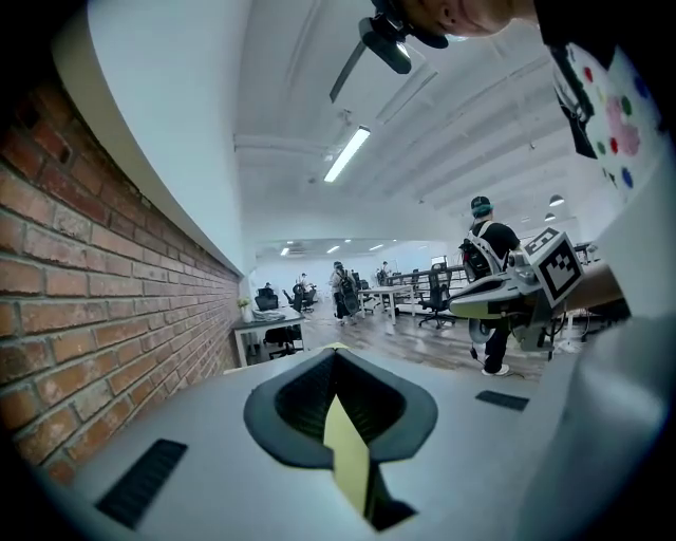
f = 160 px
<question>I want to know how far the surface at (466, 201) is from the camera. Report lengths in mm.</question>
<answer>About 4689mm from the camera.</answer>
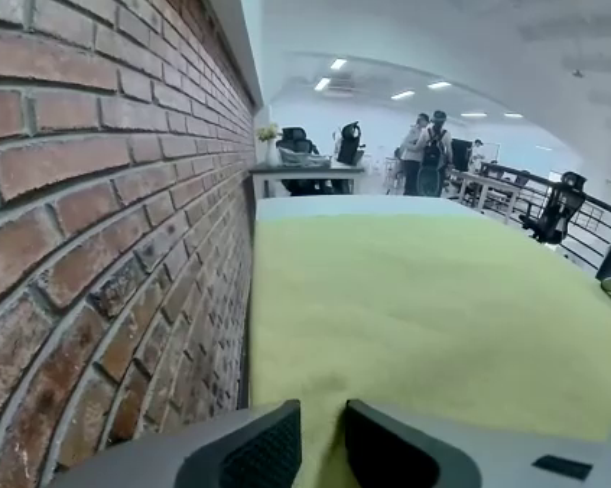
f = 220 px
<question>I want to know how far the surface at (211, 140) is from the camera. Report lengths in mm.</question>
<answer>About 805mm from the camera.</answer>
